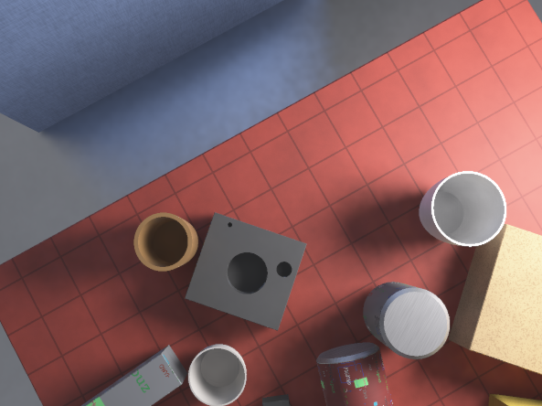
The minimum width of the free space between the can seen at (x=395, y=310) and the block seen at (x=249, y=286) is 92 millimetres.
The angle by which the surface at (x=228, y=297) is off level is 0°.
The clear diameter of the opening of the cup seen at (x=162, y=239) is 54 millimetres.
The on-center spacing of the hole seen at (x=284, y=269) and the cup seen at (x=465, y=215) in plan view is 207 millimetres.
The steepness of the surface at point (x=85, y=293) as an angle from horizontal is 0°.
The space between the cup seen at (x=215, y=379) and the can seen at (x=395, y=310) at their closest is 150 millimetres.
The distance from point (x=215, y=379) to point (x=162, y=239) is 180 millimetres.
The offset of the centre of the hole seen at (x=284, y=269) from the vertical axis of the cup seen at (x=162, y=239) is 137 millimetres.
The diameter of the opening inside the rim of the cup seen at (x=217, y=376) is 62 millimetres.
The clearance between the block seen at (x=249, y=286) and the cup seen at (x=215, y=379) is 36 millimetres.
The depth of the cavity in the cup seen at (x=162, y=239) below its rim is 83 millimetres.
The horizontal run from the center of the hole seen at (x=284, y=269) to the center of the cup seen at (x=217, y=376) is 140 millimetres.
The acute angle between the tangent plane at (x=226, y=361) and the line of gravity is 90°.
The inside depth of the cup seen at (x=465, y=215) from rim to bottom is 97 millimetres.
